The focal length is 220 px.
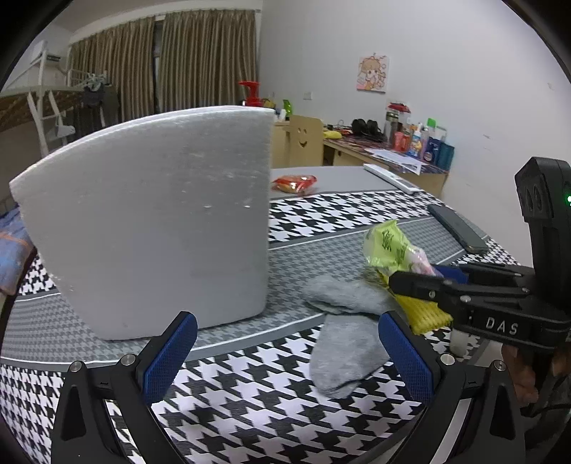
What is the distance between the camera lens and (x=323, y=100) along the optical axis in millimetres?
1715

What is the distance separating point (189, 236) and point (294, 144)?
129.1 centimetres

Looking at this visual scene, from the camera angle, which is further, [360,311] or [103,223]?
[360,311]

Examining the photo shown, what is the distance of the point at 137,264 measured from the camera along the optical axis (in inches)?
4.35

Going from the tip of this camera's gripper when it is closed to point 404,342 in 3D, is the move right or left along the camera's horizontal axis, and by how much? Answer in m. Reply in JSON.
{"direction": "right", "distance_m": 0.051}

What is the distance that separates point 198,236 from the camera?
0.385ft

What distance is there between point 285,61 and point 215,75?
1323 millimetres

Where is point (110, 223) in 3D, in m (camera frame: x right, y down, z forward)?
(-0.095, -0.013, 0.089)

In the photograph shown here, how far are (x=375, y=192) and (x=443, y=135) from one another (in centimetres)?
92.7

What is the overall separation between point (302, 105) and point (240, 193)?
8.131ft

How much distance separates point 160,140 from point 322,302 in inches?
6.79

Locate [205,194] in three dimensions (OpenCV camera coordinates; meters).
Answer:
(-0.042, -0.027, 0.104)

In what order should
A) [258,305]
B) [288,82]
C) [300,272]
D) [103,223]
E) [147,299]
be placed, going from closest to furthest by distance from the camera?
[103,223]
[147,299]
[258,305]
[300,272]
[288,82]

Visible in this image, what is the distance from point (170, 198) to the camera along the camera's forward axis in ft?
0.32

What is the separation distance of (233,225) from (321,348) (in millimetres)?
116

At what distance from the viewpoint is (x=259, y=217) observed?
126 mm

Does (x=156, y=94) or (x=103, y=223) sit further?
(x=156, y=94)

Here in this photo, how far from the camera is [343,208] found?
0.37m

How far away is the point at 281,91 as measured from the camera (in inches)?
92.40

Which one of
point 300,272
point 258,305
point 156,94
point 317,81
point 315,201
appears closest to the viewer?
point 258,305

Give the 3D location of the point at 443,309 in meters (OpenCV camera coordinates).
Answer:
(0.102, 0.040, 0.113)

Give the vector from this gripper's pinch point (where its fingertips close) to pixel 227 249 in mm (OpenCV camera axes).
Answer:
(-36, -34, 0)

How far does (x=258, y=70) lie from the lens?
2.78 metres

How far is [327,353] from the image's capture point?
15.6 cm

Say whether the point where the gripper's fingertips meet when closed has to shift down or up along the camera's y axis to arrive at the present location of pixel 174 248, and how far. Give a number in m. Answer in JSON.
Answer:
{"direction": "up", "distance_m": 0.034}

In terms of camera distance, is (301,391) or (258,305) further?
(258,305)

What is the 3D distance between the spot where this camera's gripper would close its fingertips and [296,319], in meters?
0.07
